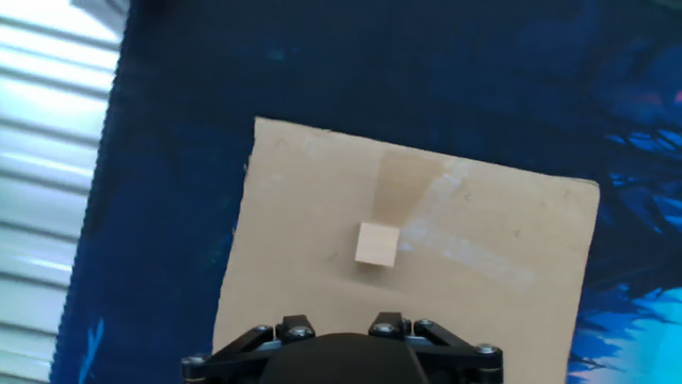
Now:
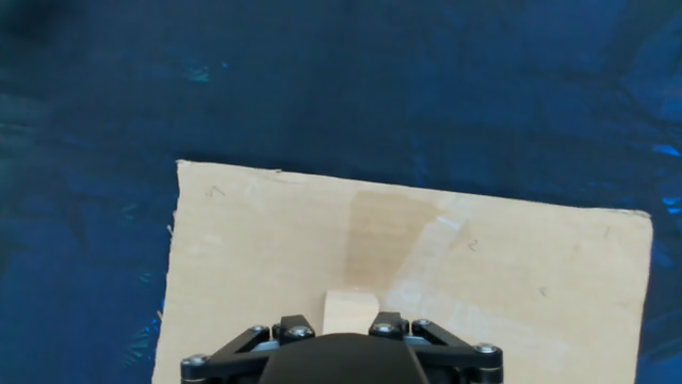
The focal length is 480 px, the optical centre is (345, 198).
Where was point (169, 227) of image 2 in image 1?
[245, 166]
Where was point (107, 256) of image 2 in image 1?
[197, 184]
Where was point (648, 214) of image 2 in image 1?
[597, 184]
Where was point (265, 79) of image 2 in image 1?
[324, 62]
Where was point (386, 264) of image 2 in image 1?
[403, 205]
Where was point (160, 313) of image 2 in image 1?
[233, 230]
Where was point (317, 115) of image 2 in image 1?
[360, 92]
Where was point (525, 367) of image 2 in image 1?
[499, 288]
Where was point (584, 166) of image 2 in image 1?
[553, 145]
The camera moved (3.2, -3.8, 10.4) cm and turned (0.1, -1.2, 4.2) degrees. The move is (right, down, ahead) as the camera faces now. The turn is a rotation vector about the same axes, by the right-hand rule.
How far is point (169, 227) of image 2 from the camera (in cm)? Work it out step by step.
Match in image 1: (245, 166)
Lens distortion: small
Without the rotation = (245, 166) rotated by (-0.1, 1.2, -4.2) degrees = (253, 174)
Disparity in x = 253 - 169 = 84 px
Pixels from centre = 253 - 345 = -92 px
Depth = (focal length * move right - pixels from centre * move ahead) / disparity = (480 * 3.2 - (-92) * 10.4) / 84 = (1536 - (-956.8)) / 84 = 2492.8 / 84 = 29.7 cm
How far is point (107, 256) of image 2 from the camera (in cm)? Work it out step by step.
Match in image 1: (197, 184)
Lens distortion: small
Without the rotation = (197, 184) rotated by (-0.1, 1.2, -4.2) degrees = (207, 195)
Disparity in x = 207 - 107 = 100 px
Pixels from centre = 207 - 345 = -138 px
Depth = (focal length * move right - pixels from centre * move ahead) / disparity = (480 * 3.2 - (-138) * 10.4) / 100 = (1536 - (-1435.2)) / 100 = 2971.2 / 100 = 29.7 cm
